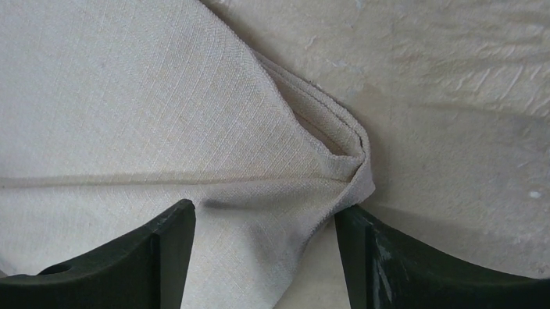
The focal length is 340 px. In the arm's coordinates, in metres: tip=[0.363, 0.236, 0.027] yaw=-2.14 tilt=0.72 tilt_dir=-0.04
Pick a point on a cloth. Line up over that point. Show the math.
Cloth: at (114, 111)
Where the gripper would land: (275, 197)
Gap right in the picture ≈ -0.096 m
Gap up in the picture ≈ 0.036 m
Picture right, in the arm's axes = (cos(yaw), sin(yaw)) = (cos(-2.14), sin(-2.14)) = (-0.539, -0.842)
Picture up, in the arm's axes = (-sin(yaw), cos(yaw)) = (0.842, -0.539)
Move = gap right · picture right + gap up · picture up = -0.096 · (-0.539, -0.842) + 0.036 · (0.842, -0.539) = (0.082, 0.061) m
Goal = tip + move = (0.363, 0.236) + (0.082, 0.061) = (0.445, 0.297) m
Length of the move = √(0.082² + 0.061²) = 0.102 m
Lined up before the move (within 0.02 m)? 0.102 ≥ 0.02, so no
